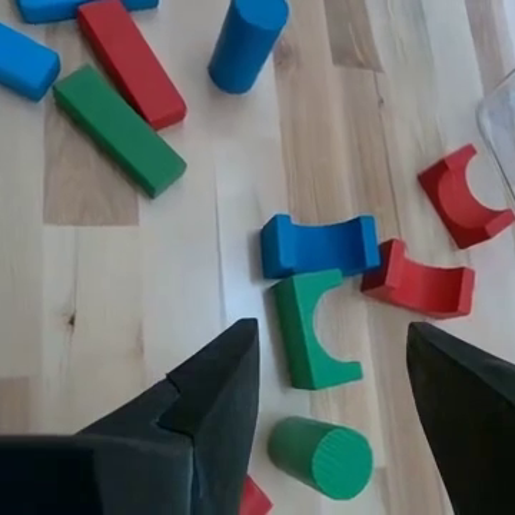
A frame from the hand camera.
Looking at the green cylinder at 319,458, how wide is it?
A: 0.06 meters
B: 0.03 meters

B

Tell me the distance from the viewpoint to the green cylinder at 319,458.
A: 0.19 meters
B: 0.37 meters

A

